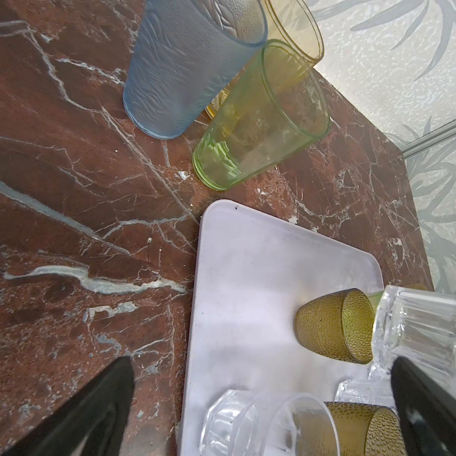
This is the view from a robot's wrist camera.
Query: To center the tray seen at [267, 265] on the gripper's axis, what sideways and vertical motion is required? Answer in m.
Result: 0.005 m to the right, 0.098 m down
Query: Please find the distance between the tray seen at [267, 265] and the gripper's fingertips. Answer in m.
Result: about 0.228 m
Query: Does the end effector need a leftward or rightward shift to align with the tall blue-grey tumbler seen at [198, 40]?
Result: left
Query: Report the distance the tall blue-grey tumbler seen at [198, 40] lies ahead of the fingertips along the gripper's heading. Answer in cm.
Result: about 14.4 cm
